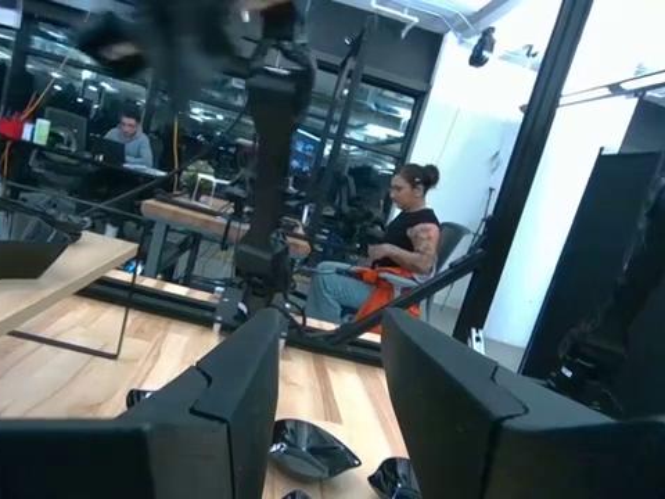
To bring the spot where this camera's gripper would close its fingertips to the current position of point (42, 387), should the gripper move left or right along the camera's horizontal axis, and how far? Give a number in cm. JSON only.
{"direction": "left", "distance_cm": 29.9}

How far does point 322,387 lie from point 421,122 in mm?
3886

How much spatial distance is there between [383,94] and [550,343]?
2570 millimetres

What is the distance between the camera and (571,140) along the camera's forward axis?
3.672 meters

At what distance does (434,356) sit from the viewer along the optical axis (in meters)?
0.080

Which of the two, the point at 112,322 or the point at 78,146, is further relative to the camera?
the point at 78,146

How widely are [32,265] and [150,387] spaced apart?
23.9 centimetres

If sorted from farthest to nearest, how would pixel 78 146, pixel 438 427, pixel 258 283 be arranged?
pixel 78 146, pixel 258 283, pixel 438 427

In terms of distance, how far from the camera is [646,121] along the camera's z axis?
3.562 m

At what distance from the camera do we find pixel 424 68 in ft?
13.552

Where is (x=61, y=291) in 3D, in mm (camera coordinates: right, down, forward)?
(-204, 32, 320)

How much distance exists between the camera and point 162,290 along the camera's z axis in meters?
0.785

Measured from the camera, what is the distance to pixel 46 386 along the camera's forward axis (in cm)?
43.6

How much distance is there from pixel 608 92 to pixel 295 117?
3.744 metres

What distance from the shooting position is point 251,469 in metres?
0.073

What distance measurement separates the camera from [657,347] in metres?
2.045

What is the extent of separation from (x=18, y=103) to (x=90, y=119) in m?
0.621

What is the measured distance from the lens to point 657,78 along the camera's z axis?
3.209 metres

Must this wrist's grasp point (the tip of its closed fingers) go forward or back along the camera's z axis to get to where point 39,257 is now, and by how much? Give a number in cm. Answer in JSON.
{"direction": "forward", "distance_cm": 20.0}

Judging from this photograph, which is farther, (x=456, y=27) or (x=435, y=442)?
(x=456, y=27)

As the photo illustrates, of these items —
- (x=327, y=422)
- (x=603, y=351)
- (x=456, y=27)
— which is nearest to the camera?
(x=327, y=422)

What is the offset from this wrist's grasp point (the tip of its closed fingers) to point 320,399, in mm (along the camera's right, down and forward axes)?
(-17, 179, 483)

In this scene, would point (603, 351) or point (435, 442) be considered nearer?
point (435, 442)

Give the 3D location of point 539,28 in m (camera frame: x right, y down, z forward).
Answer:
(1.730, -1.858, 3.927)

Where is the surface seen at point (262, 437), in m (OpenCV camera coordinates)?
(-0.013, 0.035, 0.082)

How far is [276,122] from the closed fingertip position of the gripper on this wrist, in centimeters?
53.8

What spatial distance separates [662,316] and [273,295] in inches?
79.37
